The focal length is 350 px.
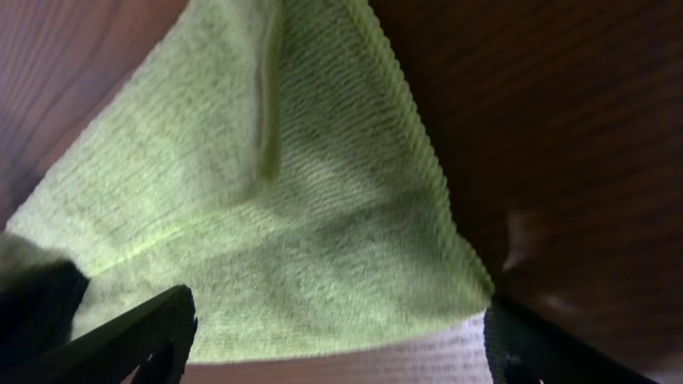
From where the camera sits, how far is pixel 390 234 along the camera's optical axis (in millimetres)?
101

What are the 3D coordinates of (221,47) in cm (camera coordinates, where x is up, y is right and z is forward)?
(4.6, -3.7, 11.0)

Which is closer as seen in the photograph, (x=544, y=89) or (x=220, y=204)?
(x=544, y=89)

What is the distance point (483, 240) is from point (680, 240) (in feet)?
0.128

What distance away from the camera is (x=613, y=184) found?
0.249 feet

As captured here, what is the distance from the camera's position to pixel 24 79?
21.3 cm

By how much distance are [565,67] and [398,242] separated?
0.192 feet

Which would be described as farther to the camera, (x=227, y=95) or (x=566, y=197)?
(x=227, y=95)

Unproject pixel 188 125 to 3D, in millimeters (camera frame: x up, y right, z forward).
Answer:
(24, -55, 126)

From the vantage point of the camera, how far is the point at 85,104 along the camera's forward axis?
18.2cm

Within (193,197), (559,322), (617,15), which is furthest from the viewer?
(193,197)

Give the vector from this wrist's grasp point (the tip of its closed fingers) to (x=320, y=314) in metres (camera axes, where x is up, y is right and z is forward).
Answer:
(-0.008, -0.006, 0.024)

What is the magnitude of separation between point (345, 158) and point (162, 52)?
7.8 centimetres

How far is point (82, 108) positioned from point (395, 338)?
0.196 m

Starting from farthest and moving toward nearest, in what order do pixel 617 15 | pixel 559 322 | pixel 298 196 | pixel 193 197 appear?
pixel 193 197
pixel 298 196
pixel 559 322
pixel 617 15

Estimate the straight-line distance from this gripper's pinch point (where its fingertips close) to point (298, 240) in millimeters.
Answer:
32

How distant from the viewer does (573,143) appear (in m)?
0.078

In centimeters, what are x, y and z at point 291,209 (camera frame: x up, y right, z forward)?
(-0.6, -1.5, 11.5)

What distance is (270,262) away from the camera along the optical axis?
12.5 cm

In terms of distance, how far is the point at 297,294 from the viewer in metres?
0.122

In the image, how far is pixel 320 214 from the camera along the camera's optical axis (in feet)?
0.361

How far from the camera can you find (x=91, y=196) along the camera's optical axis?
162mm

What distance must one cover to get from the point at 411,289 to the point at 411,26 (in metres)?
0.073

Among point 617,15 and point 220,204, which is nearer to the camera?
point 617,15

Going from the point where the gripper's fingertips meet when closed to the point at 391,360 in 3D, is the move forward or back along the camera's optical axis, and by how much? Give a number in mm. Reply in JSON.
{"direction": "forward", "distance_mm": 26}

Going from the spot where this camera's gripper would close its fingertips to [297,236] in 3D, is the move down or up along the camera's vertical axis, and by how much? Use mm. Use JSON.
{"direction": "up", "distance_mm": 19}

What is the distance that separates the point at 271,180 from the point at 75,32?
0.473 feet
